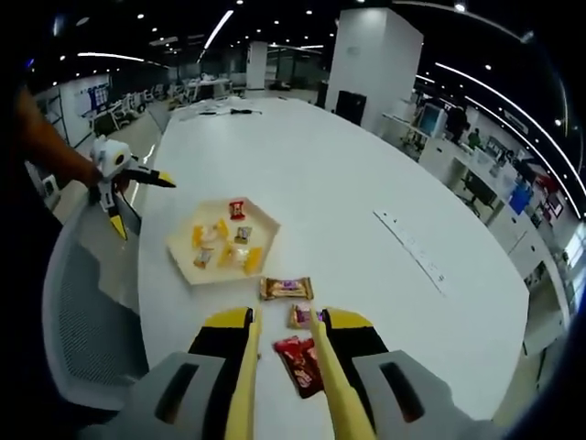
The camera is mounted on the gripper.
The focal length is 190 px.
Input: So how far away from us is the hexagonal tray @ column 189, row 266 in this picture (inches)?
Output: 12.4 inches or so.
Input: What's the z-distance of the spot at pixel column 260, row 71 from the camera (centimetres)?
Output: Close to 440.4 centimetres.
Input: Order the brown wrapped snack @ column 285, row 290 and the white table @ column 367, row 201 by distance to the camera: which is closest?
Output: The brown wrapped snack, by the look of it.
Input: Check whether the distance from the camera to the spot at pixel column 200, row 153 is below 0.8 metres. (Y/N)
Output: Y.
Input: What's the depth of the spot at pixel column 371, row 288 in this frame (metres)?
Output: 0.329 metres or so.
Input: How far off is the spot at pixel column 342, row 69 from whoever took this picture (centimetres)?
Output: Somewhere near 224.6 centimetres.
